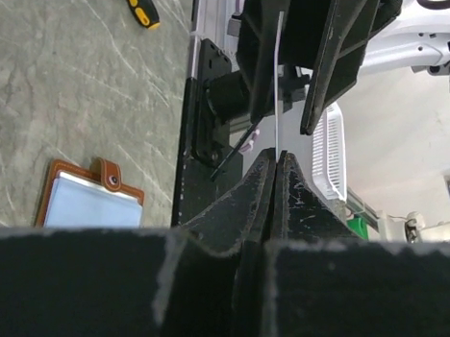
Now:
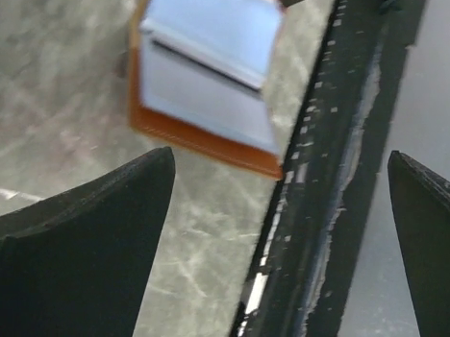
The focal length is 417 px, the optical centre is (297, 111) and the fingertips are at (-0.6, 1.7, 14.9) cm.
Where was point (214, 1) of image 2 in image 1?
[92, 215]
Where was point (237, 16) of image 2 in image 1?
[110, 220]
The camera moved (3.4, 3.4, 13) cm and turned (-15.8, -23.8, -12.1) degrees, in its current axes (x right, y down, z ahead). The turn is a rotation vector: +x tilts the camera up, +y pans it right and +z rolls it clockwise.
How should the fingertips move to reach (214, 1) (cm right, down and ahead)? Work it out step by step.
Match in image 1: (92, 215)
Lens distortion: small
Corrected for the turn = (92, 215) rotated by (15.8, 23.8, 12.1) degrees = (278, 70)
Parallax in y = 70 - 1 = 69 px
Pixels from centre = 70 - 111 = -41 px
Depth = (focal length * move down - pixels from centre * move ahead) / parallax = (417 * 3.4 - (-41) * 13) / 69 = (1417.8 - (-533)) / 69 = 1950.8 / 69 = 28.3 cm
Right of the camera = (x - centre x) * depth / focal length = (214 - 297) * 28.3 / 417 = -5.6 cm
Down from the camera = (y - centre y) * depth / focal length = (1 - 111) * 28.3 / 417 = -7.5 cm
From the fingertips = (right, down, depth) - fingertips = (-5.6, -7.5, 28.3) - (-0.6, 1.7, 14.9) = (-5.0, -9.2, 13.4) cm
Between the fingers? no
